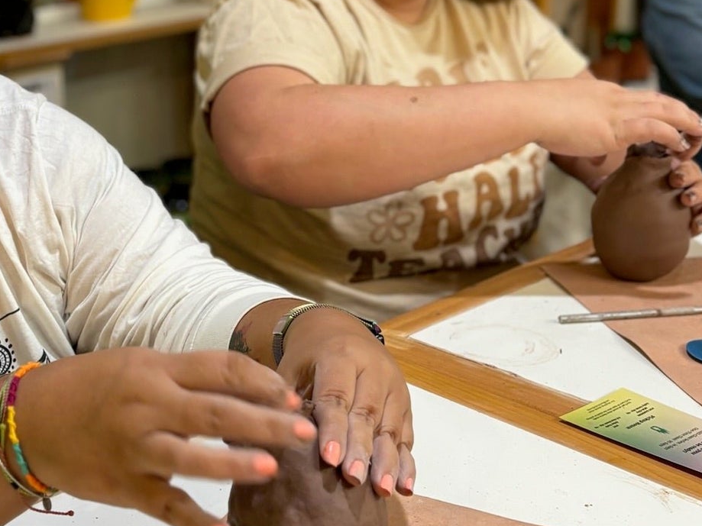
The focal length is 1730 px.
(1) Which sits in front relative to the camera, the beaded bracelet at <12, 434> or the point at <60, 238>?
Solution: beaded bracelet at <12, 434>
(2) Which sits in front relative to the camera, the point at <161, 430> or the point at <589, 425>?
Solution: point at <161, 430>
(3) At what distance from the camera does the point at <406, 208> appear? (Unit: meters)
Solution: 1.71
